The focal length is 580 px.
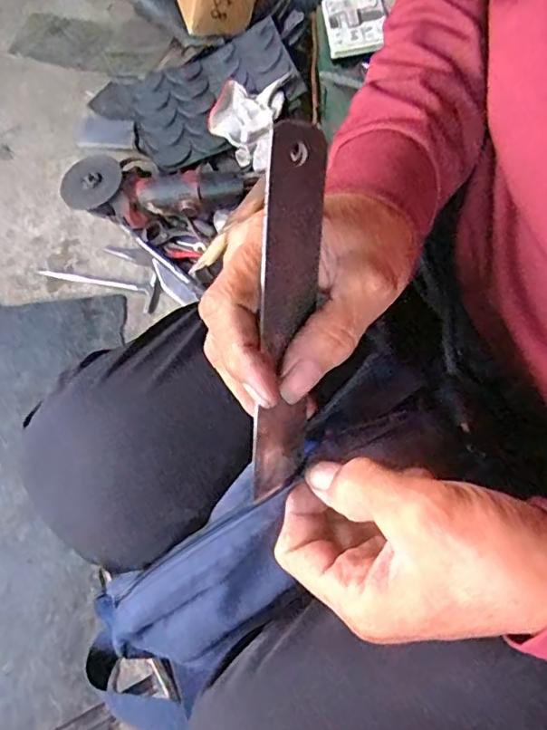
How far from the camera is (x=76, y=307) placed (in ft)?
2.758

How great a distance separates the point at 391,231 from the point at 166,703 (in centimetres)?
50.7

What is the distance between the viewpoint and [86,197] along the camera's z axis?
0.815m

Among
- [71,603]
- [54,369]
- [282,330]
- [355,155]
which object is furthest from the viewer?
[54,369]

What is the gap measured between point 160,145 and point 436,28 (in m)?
0.639

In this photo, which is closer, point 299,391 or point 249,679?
point 299,391

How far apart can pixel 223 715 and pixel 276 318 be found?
0.205 metres

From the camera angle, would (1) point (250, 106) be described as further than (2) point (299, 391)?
Yes

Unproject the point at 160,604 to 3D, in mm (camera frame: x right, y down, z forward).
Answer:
(-64, 135, 326)

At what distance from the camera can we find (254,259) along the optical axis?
9.28 inches

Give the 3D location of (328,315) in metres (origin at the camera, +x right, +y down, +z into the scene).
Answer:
(0.023, -0.021, 0.247)

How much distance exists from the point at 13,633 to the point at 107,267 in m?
0.505

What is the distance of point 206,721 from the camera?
0.974ft

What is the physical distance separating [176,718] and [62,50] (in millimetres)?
1026

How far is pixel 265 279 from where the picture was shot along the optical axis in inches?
9.27

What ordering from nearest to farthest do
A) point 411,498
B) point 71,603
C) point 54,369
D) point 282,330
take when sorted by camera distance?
1. point 411,498
2. point 282,330
3. point 71,603
4. point 54,369

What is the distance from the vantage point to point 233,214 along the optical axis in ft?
2.665

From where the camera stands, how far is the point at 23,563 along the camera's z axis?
27.34 inches

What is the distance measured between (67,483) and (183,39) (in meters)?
0.858

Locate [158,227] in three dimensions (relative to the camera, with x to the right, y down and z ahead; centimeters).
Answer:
(-17.3, -20.5, 86.3)

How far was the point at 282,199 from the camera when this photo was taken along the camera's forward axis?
230 millimetres

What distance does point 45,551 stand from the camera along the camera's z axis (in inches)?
27.65
